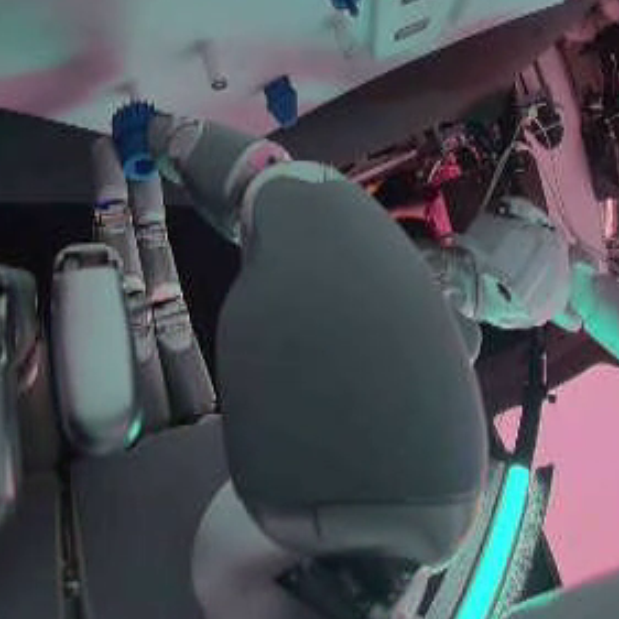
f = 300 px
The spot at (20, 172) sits 119 millimetres from the camera.
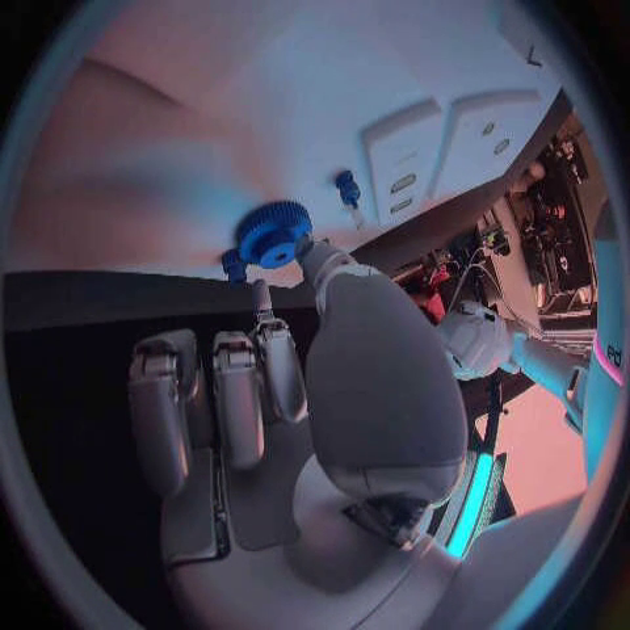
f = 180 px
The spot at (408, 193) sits 139 millimetres from the camera.
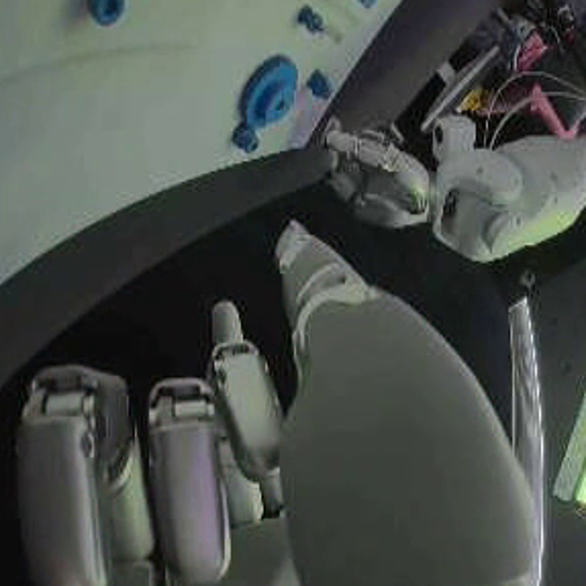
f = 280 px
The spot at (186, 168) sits 241 millimetres from the camera.
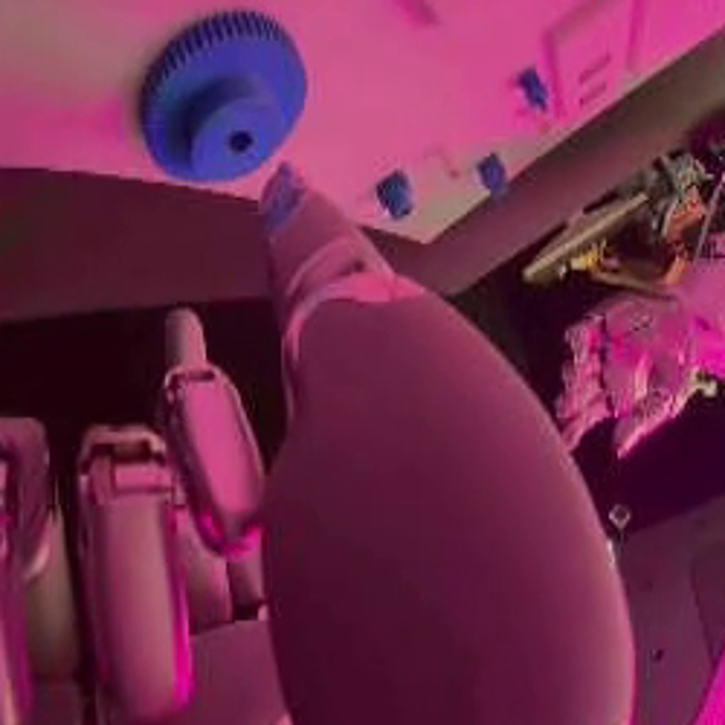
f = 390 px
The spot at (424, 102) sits 196 millimetres from the camera.
